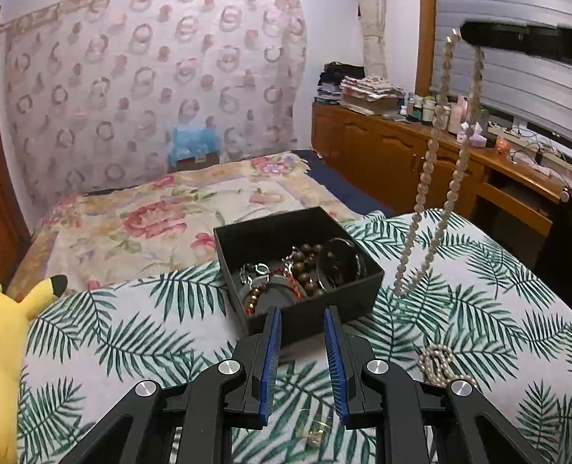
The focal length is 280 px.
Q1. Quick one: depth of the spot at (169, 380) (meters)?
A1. 0.197 m

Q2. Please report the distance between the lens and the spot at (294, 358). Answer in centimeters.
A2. 22.1 cm

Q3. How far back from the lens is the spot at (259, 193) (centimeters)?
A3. 113.6 cm

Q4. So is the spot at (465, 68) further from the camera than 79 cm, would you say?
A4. yes

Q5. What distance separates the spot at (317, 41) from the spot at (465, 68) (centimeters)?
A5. 114.8 cm

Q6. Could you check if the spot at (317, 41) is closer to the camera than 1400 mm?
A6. no

